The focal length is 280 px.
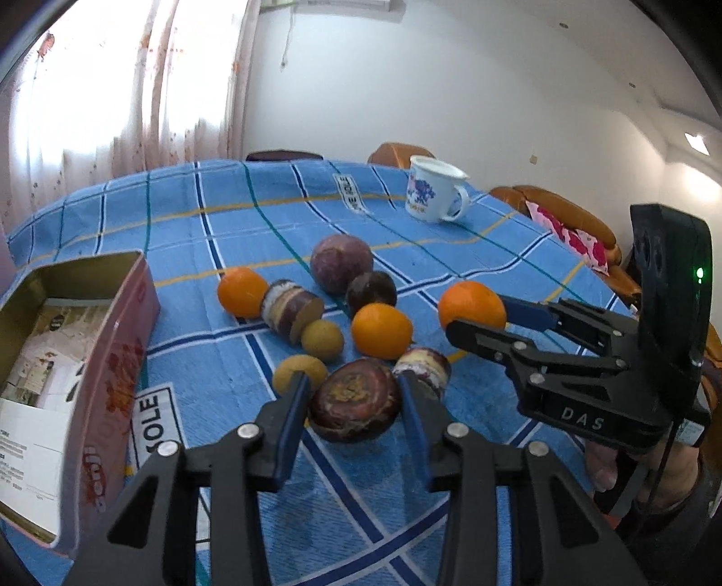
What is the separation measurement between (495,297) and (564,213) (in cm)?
294.4

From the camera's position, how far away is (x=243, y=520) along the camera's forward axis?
40 mm

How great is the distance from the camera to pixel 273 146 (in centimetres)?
216.8

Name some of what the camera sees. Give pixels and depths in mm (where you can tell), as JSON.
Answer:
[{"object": "open pink tin box", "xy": [67, 361]}, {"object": "big purple fruit", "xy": [342, 263], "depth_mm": 203}, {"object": "dark brown round fruit", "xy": [355, 406], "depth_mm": 97}]

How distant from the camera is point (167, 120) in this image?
1022mm

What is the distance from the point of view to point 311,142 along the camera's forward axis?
7.177 feet

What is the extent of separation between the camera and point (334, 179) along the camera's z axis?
422mm

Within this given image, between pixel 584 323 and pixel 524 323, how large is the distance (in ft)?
0.150

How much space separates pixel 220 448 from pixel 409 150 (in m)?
1.626

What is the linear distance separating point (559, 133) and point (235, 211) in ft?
10.956

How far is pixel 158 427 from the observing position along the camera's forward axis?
0.103 m

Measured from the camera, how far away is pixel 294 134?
2.129 meters

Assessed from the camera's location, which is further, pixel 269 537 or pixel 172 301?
pixel 172 301

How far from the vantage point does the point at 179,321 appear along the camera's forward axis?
0.548 ft

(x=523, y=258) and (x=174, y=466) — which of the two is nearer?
(x=174, y=466)

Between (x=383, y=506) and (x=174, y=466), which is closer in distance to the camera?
(x=174, y=466)

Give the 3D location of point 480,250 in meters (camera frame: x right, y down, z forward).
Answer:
(0.178, -0.065, 0.384)

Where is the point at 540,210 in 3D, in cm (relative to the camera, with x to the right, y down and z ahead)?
(160.8, -75.7, 201.7)
